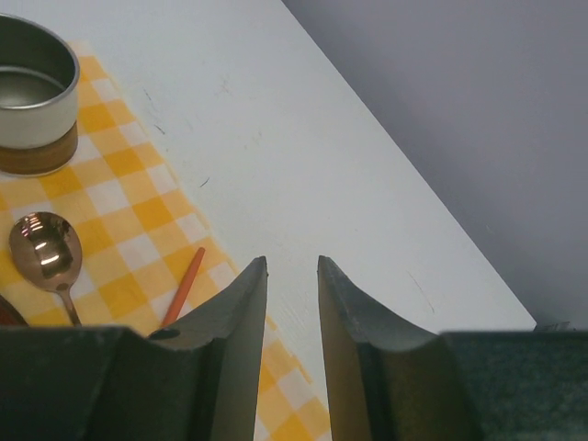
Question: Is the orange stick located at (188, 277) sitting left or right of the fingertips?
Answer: Left

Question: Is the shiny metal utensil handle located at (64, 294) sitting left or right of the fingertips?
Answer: Left

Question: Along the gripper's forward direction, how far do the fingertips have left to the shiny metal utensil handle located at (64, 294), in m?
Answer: 0.035 meters

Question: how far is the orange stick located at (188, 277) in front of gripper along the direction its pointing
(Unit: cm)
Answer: 6.5 centimeters

